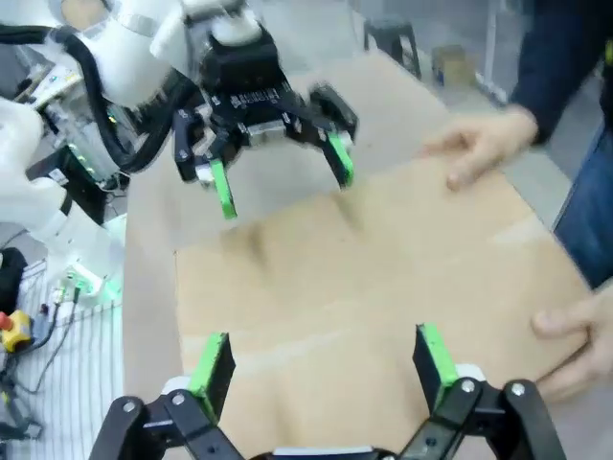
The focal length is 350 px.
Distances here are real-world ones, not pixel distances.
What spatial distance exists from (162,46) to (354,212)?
233 mm

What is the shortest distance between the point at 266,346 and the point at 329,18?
11.701 feet

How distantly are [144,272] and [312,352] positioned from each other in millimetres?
327

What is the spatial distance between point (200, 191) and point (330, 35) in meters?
2.787

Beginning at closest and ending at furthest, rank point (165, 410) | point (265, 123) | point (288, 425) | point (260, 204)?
point (165, 410) < point (288, 425) < point (265, 123) < point (260, 204)

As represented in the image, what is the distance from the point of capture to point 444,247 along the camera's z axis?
283 millimetres

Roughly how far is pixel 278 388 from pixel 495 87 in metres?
2.368

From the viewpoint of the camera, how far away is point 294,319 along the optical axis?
27.2 centimetres

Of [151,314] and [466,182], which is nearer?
[466,182]

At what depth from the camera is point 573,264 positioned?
0.245 meters

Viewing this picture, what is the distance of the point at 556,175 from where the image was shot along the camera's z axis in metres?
1.416

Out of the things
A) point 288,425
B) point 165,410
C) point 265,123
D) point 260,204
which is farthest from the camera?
point 260,204

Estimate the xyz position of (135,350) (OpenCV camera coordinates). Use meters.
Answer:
(-0.222, 0.145, 0.394)

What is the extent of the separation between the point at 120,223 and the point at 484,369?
29.88 inches

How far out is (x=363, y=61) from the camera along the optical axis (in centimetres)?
68.8

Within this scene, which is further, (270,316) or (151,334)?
(151,334)

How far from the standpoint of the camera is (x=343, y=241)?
1.010 ft

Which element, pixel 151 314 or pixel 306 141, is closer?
pixel 306 141

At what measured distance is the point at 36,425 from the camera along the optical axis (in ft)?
1.530

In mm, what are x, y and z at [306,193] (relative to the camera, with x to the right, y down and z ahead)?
(-1, -65, 492)

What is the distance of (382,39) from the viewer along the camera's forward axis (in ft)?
6.263

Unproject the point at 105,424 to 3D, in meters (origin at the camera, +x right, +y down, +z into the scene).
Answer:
(-0.067, 0.062, 0.090)

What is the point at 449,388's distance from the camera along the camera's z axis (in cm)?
10.7
